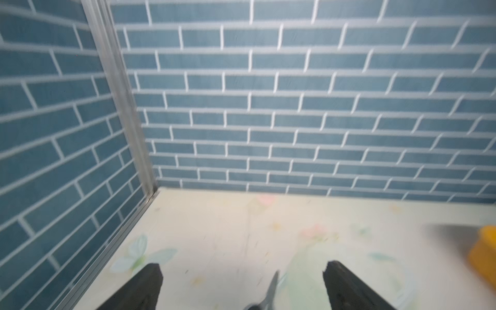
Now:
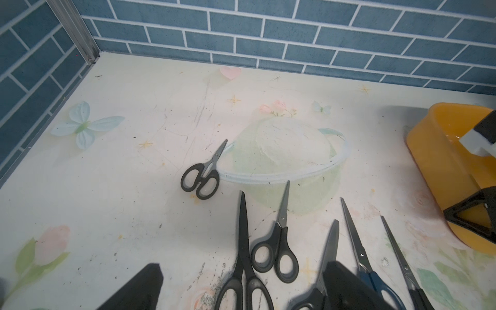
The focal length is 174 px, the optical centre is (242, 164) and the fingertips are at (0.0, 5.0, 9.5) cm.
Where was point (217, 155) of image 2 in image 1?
[271, 292]
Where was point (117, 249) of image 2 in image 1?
out of view
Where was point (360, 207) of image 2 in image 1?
out of view
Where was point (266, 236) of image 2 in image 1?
out of view
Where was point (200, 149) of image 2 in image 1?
[252, 283]
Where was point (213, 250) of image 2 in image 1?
out of view
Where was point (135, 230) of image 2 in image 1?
out of view
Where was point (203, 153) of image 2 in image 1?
[256, 290]
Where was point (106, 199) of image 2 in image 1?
out of view
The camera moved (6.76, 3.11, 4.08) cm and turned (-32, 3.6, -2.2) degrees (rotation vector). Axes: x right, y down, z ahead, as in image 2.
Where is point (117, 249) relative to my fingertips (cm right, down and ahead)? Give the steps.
In image 1: out of view, so can't triangulate
Depth by eye ≈ 22.5 cm
Right of the camera ≈ -16.2 cm
Down from the camera ≈ 10.3 cm
From the fingertips = (right, down, depth) - fingertips = (-16.2, 10.3, 22.5) - (0.0, 5.0, 9.5) = (-16.2, 5.3, 13.0) cm
Between the fingers? no
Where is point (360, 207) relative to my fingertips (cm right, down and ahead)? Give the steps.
In image 1: out of view, so can't triangulate
Depth by eye ≈ 28.0 cm
Right of the camera ≈ 19.1 cm
Down from the camera ≈ 6.5 cm
From the fingertips = (right, down, depth) - fingertips = (19.1, 6.5, 28.0) - (0.0, 5.0, 9.5) = (19.1, 1.5, 18.5) cm
Between the fingers? no
